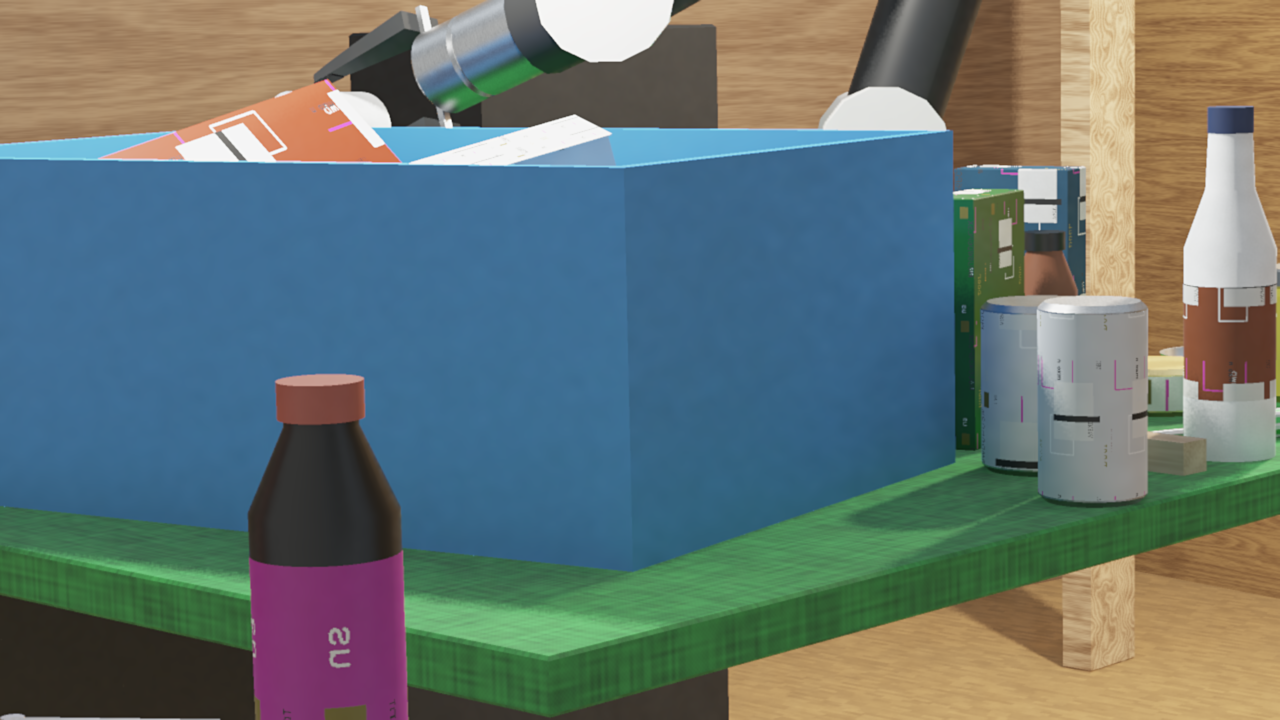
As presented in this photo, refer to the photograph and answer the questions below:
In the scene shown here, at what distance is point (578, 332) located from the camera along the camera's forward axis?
153.5 cm

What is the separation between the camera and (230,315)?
1666mm

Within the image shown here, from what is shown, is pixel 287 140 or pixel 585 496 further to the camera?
pixel 287 140

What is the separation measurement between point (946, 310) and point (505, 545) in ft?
1.341

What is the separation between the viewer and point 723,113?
17.597 feet

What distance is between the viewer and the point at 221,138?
74.12 inches

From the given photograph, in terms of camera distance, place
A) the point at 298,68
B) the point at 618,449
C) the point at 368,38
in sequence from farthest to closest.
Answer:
the point at 298,68
the point at 368,38
the point at 618,449

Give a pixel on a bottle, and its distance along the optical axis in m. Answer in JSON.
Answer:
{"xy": [1230, 302], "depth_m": 1.836}

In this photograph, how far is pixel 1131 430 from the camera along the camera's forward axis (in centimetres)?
169.0

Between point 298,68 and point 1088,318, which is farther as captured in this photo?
point 298,68

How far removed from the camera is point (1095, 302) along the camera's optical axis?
5.572 feet

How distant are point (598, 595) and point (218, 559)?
0.248m

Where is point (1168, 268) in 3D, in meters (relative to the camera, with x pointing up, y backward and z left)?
(0.193, -5.945, -1.114)

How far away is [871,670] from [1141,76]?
4.950 ft

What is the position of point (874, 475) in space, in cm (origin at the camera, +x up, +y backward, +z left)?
(-7.3, -177.2, -14.7)

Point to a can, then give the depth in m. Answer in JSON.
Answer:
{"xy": [1092, 401], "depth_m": 1.683}

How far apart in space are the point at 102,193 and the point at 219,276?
102mm

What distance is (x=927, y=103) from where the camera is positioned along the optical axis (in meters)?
2.244

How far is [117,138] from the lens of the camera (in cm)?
202.9
